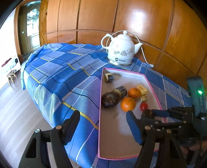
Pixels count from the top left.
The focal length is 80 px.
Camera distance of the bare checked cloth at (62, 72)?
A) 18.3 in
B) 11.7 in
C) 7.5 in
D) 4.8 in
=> B)
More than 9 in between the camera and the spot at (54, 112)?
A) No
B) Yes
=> A)
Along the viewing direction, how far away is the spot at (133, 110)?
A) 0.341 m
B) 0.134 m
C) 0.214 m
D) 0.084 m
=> C)
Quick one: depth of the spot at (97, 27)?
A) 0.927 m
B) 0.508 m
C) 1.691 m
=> B)
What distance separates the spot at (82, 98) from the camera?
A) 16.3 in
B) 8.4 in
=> B)
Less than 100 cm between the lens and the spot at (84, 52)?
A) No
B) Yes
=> B)
